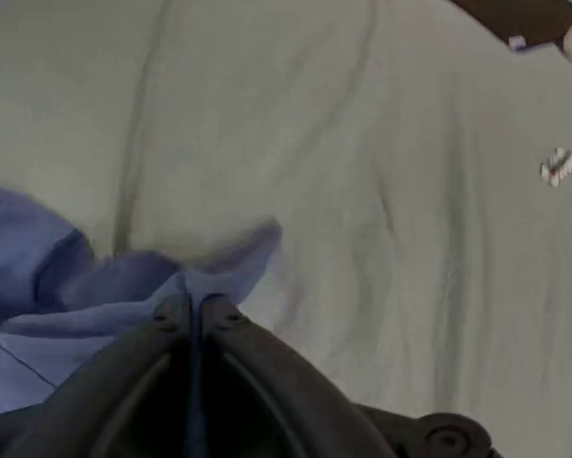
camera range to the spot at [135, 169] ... 29.6 centimetres
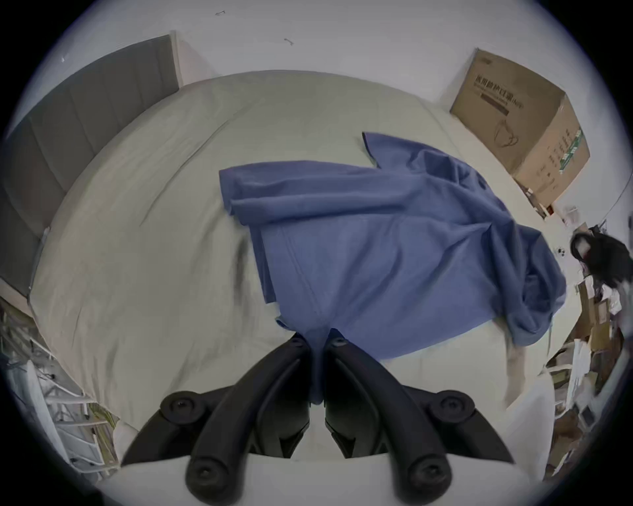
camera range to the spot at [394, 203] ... 17.4 centimetres
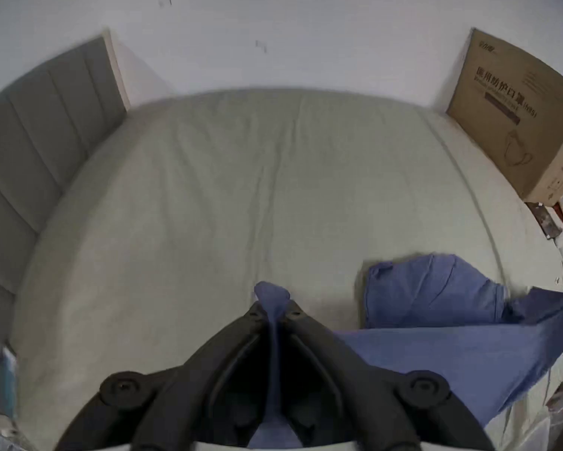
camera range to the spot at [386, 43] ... 55.4 centimetres
